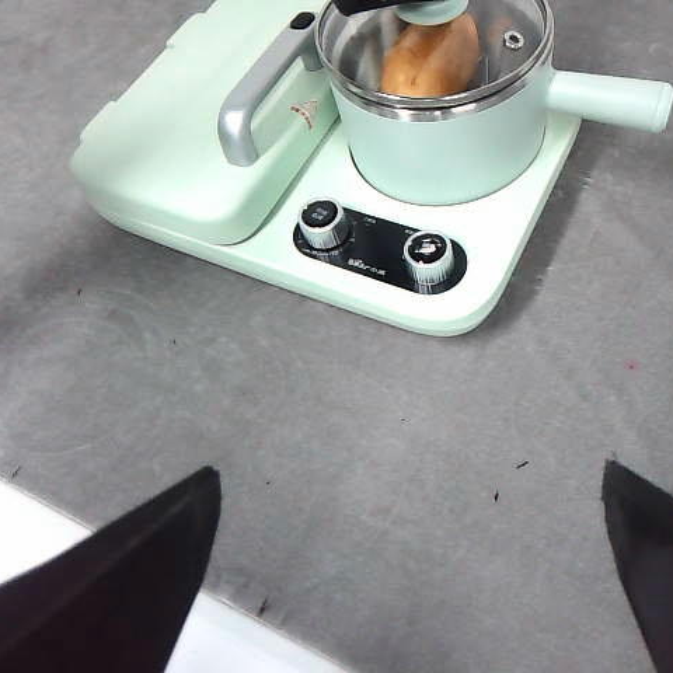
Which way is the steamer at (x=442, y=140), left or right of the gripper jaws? right
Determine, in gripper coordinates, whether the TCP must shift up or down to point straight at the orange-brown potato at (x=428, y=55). up
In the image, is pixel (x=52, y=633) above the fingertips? no
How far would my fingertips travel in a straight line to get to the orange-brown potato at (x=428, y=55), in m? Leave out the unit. 0.374
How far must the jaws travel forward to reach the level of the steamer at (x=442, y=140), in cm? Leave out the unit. 32.5
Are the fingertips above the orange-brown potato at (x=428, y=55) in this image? no
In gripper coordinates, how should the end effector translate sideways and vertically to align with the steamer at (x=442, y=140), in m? right by 0.020, up by 0.041
